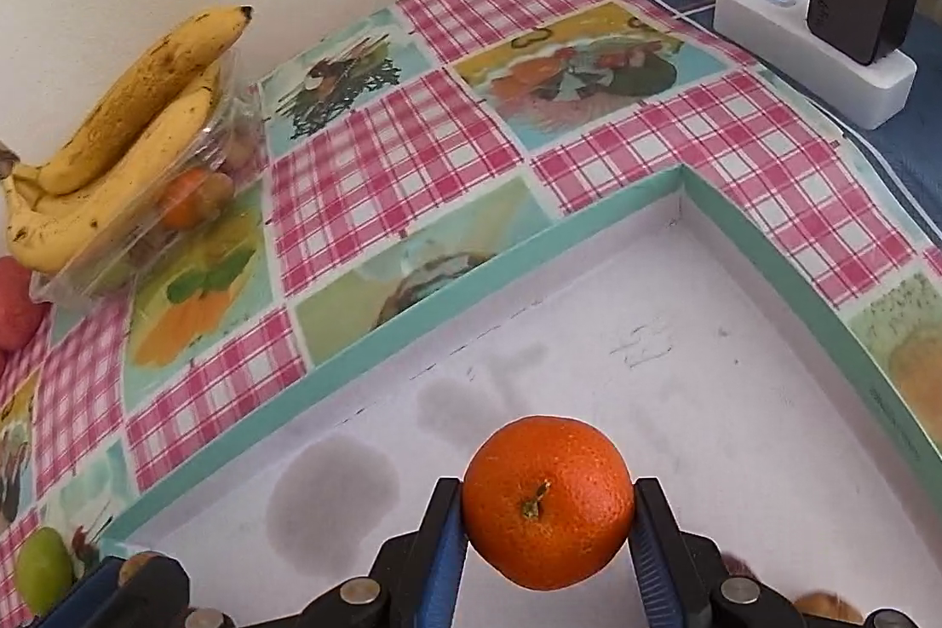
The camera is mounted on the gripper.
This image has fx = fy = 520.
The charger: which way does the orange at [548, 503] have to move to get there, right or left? Right.
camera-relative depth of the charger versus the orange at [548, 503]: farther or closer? Farther.
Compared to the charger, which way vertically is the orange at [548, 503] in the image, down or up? Down.
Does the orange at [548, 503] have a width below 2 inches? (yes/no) Yes.
